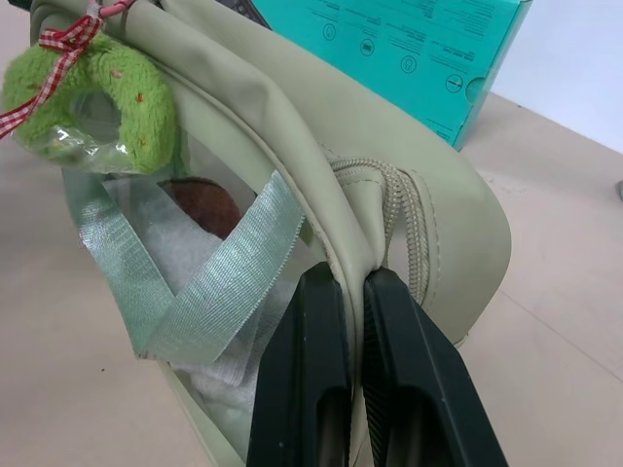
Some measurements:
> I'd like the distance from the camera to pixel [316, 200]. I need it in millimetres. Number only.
89
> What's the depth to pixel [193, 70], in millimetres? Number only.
122
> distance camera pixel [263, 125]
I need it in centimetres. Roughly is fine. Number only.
10
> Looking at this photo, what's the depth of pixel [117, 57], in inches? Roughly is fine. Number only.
5
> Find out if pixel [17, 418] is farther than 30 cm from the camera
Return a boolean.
False
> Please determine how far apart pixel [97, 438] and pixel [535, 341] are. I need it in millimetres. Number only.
268
